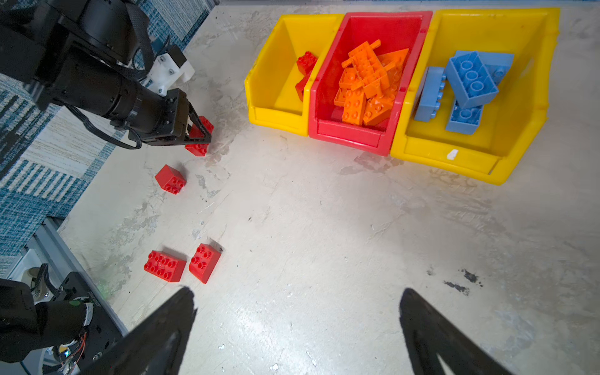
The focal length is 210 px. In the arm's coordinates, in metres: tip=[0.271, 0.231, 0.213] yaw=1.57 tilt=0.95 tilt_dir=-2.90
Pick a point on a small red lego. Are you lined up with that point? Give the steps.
Small red lego: at (167, 267)
Where the gripper would land if lowered straight down: (344, 295)
Gap right in the image ≈ -0.275 m
Gap up in the image ≈ 0.038 m
Image right, in the arm's axes = (cos(yaw), sin(yaw)) = (cos(1.57), sin(1.57)) = (0.001, 1.000)
Image up, in the arm's axes = (-sin(yaw), cos(yaw)) = (-1.000, 0.001)
Move = gap right * image right + gap up * image up = -0.275 * (0.001, 1.000) + 0.038 * (-1.000, 0.001) = (-0.038, -0.275) m
New position = tip + move = (0.271, 0.231) + (-0.038, -0.275) = (0.233, -0.044) m
Distance to move = sqrt((-0.038)^2 + (-0.275)^2) = 0.278 m
Lined up (within 0.02 m)? 0.278 >= 0.02, so no
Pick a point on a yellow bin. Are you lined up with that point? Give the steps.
Yellow bin: at (484, 155)
Where the gripper would land if lowered straight down: (344, 295)
Gap right in the image ≈ 0.169 m
Gap up in the image ≈ 0.129 m
Image right, in the arm's axes = (cos(yaw), sin(yaw)) = (cos(1.57), sin(1.57)) = (0.001, 1.000)
Image up, in the arm's axes = (-sin(yaw), cos(yaw)) = (-1.000, 0.001)
Move = gap right * image right + gap up * image up = 0.169 * (0.001, 1.000) + 0.129 * (-1.000, 0.001) = (-0.129, 0.169) m
New position = tip + move = (0.271, 0.231) + (-0.129, 0.169) = (0.142, 0.400) m
Distance to move = sqrt((-0.129)^2 + 0.169^2) = 0.213 m
Lined up (within 0.02 m)? 0.213 >= 0.02, so no
